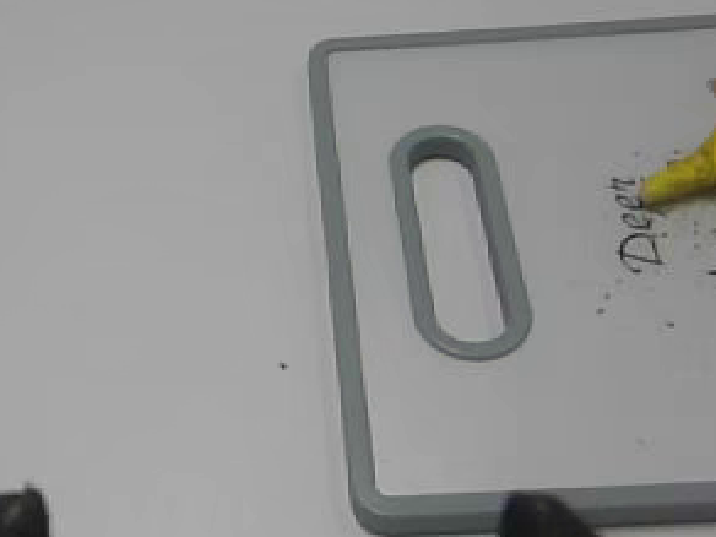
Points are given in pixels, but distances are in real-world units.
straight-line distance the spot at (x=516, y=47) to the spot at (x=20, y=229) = 21 centimetres
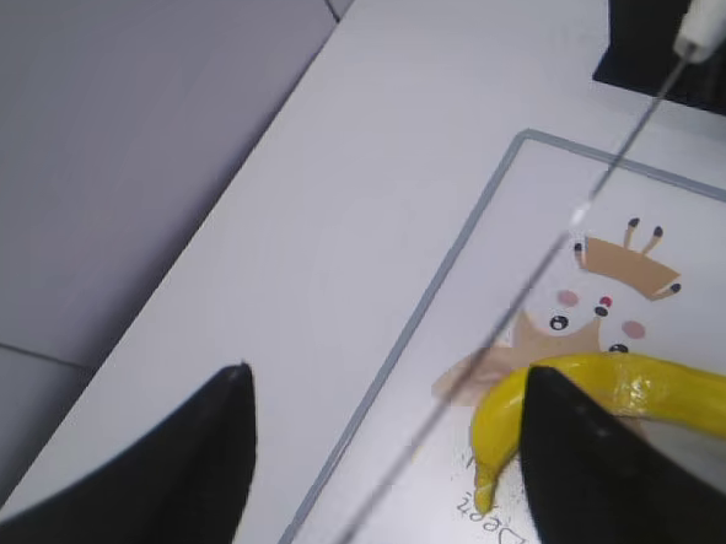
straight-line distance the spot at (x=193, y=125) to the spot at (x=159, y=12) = 9 centimetres
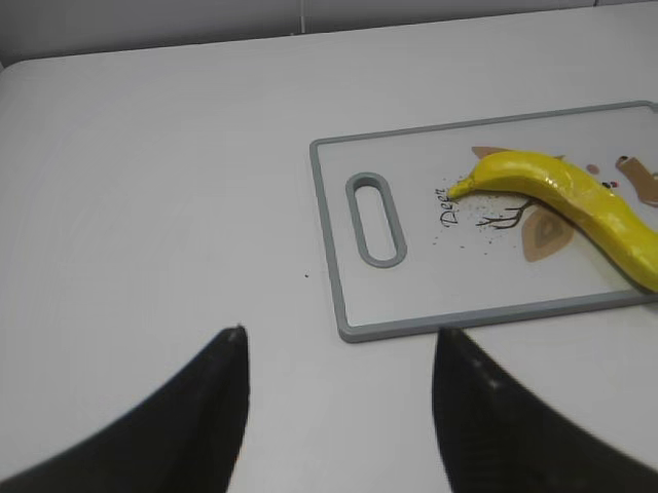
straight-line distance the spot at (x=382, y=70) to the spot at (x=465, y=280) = 30 centimetres
